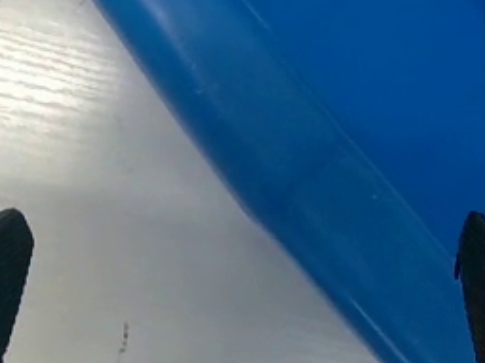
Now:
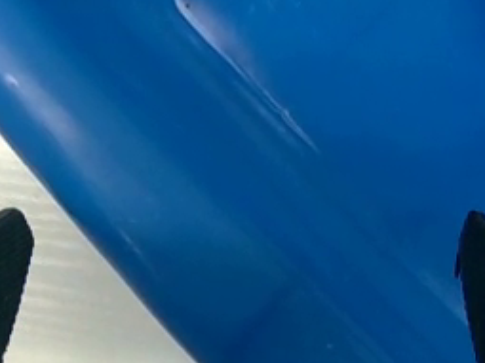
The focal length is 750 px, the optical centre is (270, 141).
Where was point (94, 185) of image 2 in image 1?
[170, 31]
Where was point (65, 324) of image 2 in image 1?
[65, 246]
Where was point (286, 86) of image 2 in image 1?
[292, 29]
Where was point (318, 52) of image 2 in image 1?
out of view
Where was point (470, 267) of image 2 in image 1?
on the gripper
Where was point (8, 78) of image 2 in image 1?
out of view
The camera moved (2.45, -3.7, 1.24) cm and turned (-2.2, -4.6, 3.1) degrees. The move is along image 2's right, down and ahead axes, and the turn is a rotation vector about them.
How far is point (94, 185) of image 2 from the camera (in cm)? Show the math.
In image 1: (170, 31)
Lens distortion: small
With the camera's turn undone = (170, 31) rotated by (2.2, 4.6, -3.1) degrees = (224, 6)
Shift in y = 6 - 185 = -179 px
Pixels from centre = 6 - 141 = -135 px
Depth = (focal length * move down - pixels from centre * move ahead) / shift = (750 * (-3.7) - (-135) * 1.24) / (-179) = (-2775 - (-167.4)) / (-179) = -2607.6 / (-179) = 14.6 cm
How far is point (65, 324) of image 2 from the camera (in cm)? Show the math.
In image 1: (65, 246)
Lens distortion: small
With the camera's turn undone = (65, 246) rotated by (2.2, 4.6, -3.1) degrees = (134, 224)
Shift in y = 224 - 324 = -100 px
Pixels from centre = 224 - 141 = 83 px
Depth = (focal length * move down - pixels from centre * move ahead) / shift = (750 * (-3.7) - 83 * 1.24) / (-100) = (-2775 - 102.92) / (-100) = -2877.92 / (-100) = 28.8 cm
